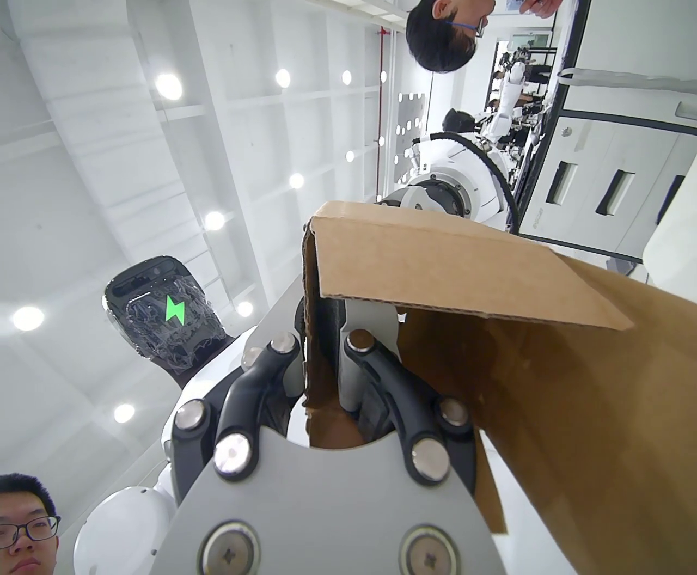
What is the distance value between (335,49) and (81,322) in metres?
6.645

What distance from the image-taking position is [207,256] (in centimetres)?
409.4

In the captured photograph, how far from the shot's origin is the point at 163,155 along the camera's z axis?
3.309m

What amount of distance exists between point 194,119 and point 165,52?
0.861m

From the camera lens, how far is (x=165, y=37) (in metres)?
3.179

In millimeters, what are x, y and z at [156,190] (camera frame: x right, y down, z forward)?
(-2345, -1195, 3331)

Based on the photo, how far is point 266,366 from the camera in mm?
83

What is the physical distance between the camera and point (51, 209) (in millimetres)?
2704

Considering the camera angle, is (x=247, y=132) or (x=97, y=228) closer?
(x=97, y=228)

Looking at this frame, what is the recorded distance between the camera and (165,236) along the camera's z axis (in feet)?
11.626

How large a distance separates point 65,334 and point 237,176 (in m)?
3.038

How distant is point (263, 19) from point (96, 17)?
2.503m

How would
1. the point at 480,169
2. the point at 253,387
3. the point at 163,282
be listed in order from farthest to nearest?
1. the point at 163,282
2. the point at 480,169
3. the point at 253,387

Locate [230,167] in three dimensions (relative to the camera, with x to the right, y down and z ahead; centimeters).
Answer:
(-161.7, -173.6, 391.6)

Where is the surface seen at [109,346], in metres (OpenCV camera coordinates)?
(-3.017, 0.856, 3.387)

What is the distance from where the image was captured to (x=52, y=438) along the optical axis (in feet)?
9.946

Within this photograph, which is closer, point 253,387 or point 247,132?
point 253,387

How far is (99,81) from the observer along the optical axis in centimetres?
263.3

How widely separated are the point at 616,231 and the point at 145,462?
18.900 feet

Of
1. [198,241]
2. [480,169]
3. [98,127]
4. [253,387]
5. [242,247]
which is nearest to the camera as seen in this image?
[253,387]

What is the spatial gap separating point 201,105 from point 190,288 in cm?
435.6

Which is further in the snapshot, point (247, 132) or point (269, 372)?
point (247, 132)

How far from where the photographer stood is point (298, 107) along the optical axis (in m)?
4.869
